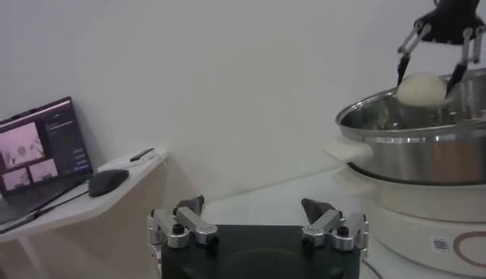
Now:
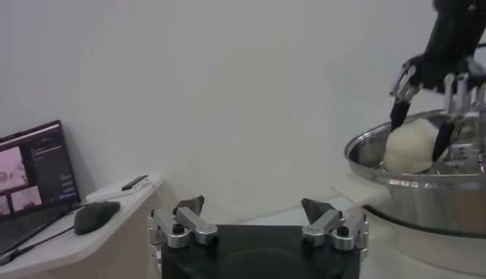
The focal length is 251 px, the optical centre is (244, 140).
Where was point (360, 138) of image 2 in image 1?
[353, 107]
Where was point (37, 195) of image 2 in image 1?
[54, 168]
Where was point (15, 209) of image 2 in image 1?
[34, 180]
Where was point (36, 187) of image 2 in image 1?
[52, 160]
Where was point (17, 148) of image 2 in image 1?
[32, 123]
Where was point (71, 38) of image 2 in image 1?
[78, 16]
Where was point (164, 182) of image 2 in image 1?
[169, 155]
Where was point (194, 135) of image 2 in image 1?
[197, 109]
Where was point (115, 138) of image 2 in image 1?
[123, 113]
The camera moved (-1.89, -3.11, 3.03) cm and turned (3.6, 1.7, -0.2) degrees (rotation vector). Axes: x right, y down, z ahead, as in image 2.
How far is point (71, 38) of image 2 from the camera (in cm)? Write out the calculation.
Same point in image 1: (78, 16)
Lens distortion: small
With the camera's turn undone = (78, 16) rotated by (-3.6, -1.7, 0.2) degrees = (72, 32)
Disparity in y = 32 - 38 = -6 px, too small to triangulate
Estimated depth ≈ 68.9 cm
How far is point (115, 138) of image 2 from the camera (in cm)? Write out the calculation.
Same point in image 1: (123, 113)
Lens distortion: small
With the camera's turn undone = (123, 113) rotated by (-3.6, -1.7, 0.2) degrees = (114, 128)
Disparity in y = 128 - 138 = -10 px
Pixels from centre = 128 - 140 = -12 px
Depth = (focal length · move down - pixels from centre · move ahead) / disparity = (251 · (-3.11) - (-12) · 3.03) / (-10) = (-780.61 - (-36.36)) / (-10) = -744.25 / (-10) = 74.4 cm
